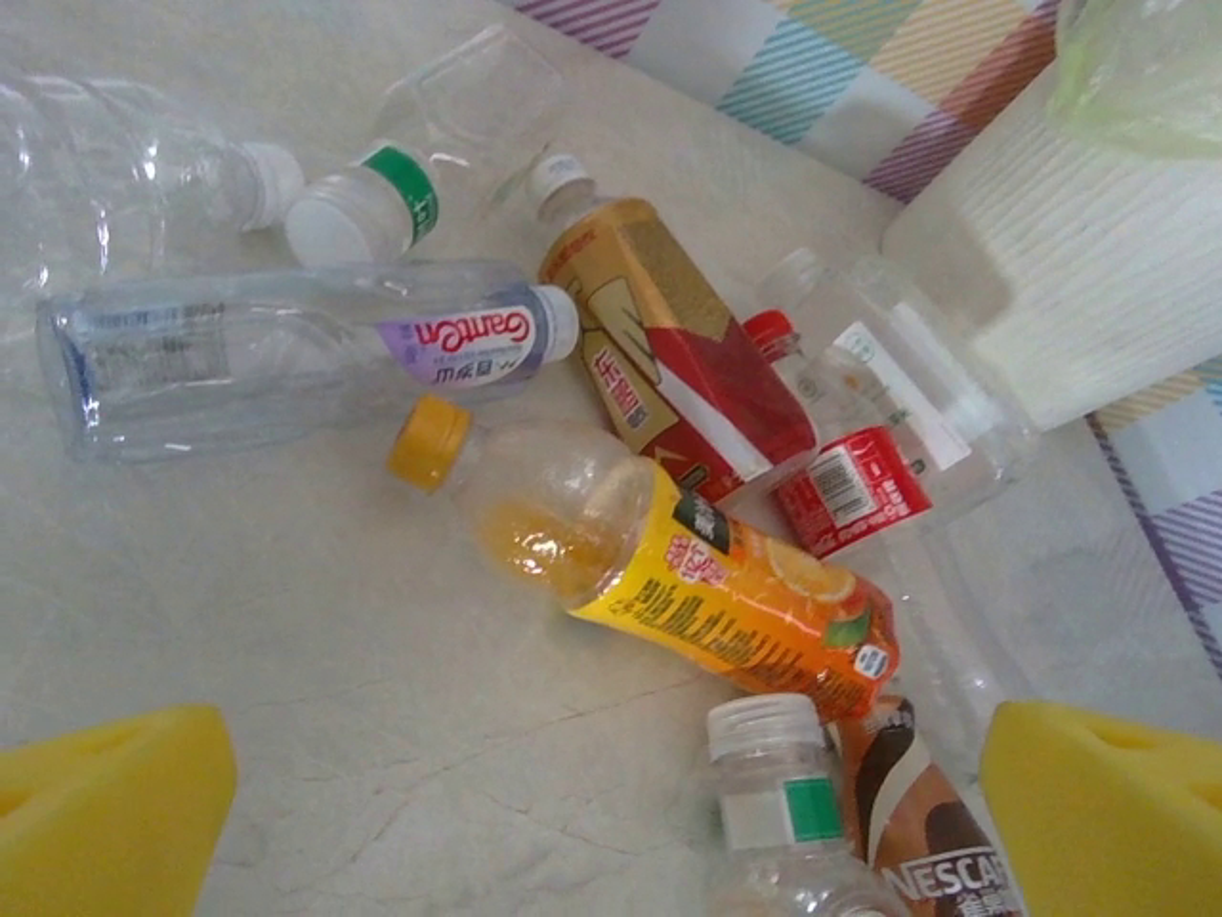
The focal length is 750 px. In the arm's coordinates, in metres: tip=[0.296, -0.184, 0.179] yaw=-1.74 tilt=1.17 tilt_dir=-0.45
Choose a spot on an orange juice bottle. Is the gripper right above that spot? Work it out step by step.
Orange juice bottle: pixel (697, 583)
Spot straight below the gripper: (287, 887)
Gap right in the image ≈ 0.103 m
Gap up in the image ≈ 0.093 m
Image right, in the arm's axes = (cos(yaw), sin(yaw)) = (cos(-1.74), sin(-1.74)) = (-0.168, -0.986)
Image up, in the arm's axes = (-sin(yaw), cos(yaw)) = (0.986, -0.168)
Move = gap right × image right + gap up × image up = 0.103 × (-0.168, -0.986) + 0.093 × (0.986, -0.168) = (0.074, -0.117) m
New position = tip + move = (0.296, -0.184) + (0.074, -0.117) = (0.370, -0.301) m
Distance to move = √(0.074² + (-0.117)²) = 0.138 m
Lined up (within 0.02 m)? 0.138 ≥ 0.02, so no
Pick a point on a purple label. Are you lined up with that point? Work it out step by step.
Purple label: pixel (463, 344)
Spot straight below the gripper: (287, 887)
Gap right in the image ≈ 0.009 m
Gap up in the image ≈ 0.160 m
Image right, in the arm's axes = (cos(yaw), sin(yaw)) = (cos(-1.74), sin(-1.74)) = (-0.168, -0.986)
Image up, in the arm's axes = (-sin(yaw), cos(yaw)) = (0.986, -0.168)
Move = gap right × image right + gap up × image up = 0.009 × (-0.168, -0.986) + 0.160 × (0.986, -0.168) = (0.156, -0.036) m
New position = tip + move = (0.296, -0.184) + (0.156, -0.036) = (0.452, -0.220) m
Distance to move = √(0.156² + (-0.036)²) = 0.160 m
Lined up (within 0.02 m)? 0.160 ≥ 0.02, so no
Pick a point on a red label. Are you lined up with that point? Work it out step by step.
Red label: pixel (659, 344)
Spot straight below the gripper: (287, 887)
Gap right in the image ≈ 0.088 m
Gap up in the image ≈ 0.194 m
Image right, in the arm's axes = (cos(yaw), sin(yaw)) = (cos(-1.74), sin(-1.74)) = (-0.168, -0.986)
Image up, in the arm's axes = (-sin(yaw), cos(yaw)) = (0.986, -0.168)
Move = gap right × image right + gap up × image up = 0.088 × (-0.168, -0.986) + 0.194 × (0.986, -0.168) = (0.177, -0.119) m
New position = tip + move = (0.296, -0.184) + (0.177, -0.119) = (0.473, -0.303) m
Distance to move = √(0.177² + (-0.119)²) = 0.213 m
Lined up (within 0.02 m)? 0.213 ≥ 0.02, so no
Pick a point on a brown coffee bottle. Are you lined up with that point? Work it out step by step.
Brown coffee bottle: pixel (948, 870)
Spot straight below the gripper: (287, 887)
Gap right in the image ≈ 0.205 m
Gap up in the image ≈ 0.011 m
Image right, in the arm's axes = (cos(yaw), sin(yaw)) = (cos(-1.74), sin(-1.74)) = (-0.168, -0.986)
Image up, in the arm's axes = (-sin(yaw), cos(yaw)) = (0.986, -0.168)
Move = gap right × image right + gap up × image up = 0.205 × (-0.168, -0.986) + 0.011 × (0.986, -0.168) = (-0.024, -0.204) m
New position = tip + move = (0.296, -0.184) + (-0.024, -0.204) = (0.272, -0.388) m
Distance to move = √((-0.024)² + (-0.204)²) = 0.205 m
Lined up (within 0.02 m)? 0.205 ≥ 0.02, so no
